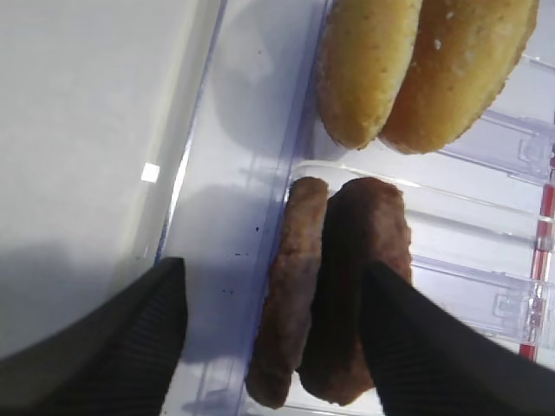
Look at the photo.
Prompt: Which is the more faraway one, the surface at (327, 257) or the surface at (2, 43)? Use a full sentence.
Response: Of the surface at (327, 257) and the surface at (2, 43), the one farther from the camera is the surface at (2, 43).

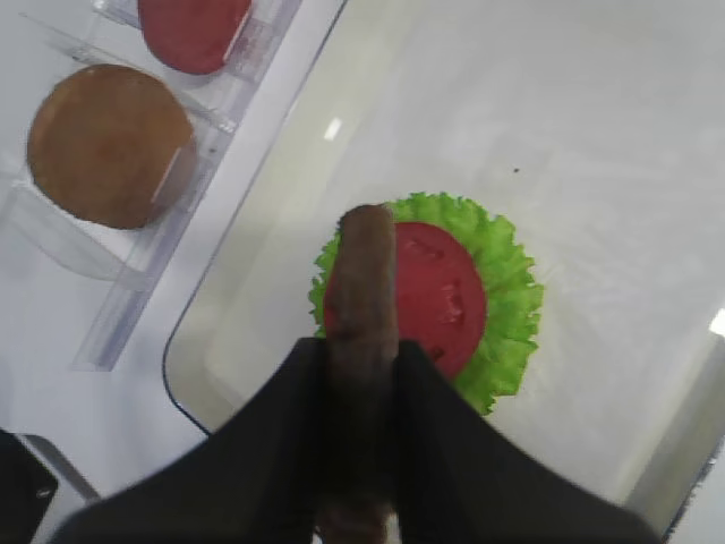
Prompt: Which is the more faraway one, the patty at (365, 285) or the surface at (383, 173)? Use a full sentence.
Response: Of the patty at (365, 285) and the surface at (383, 173), the one farther from the camera is the surface at (383, 173).

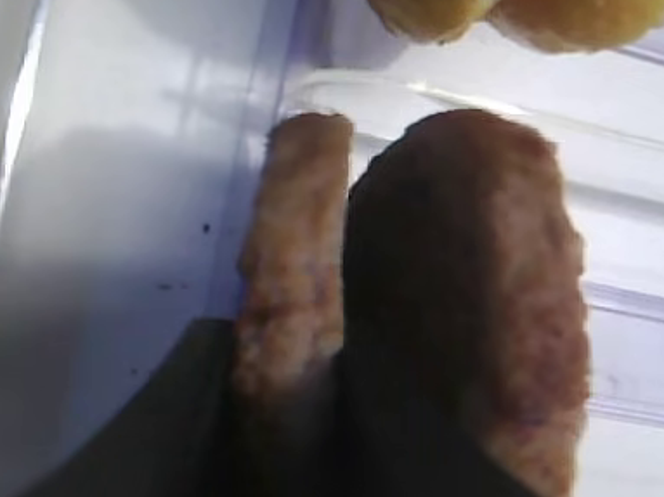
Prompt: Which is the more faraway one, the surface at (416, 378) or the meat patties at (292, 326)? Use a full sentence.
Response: Of the surface at (416, 378) and the meat patties at (292, 326), the one farther from the camera is the surface at (416, 378).

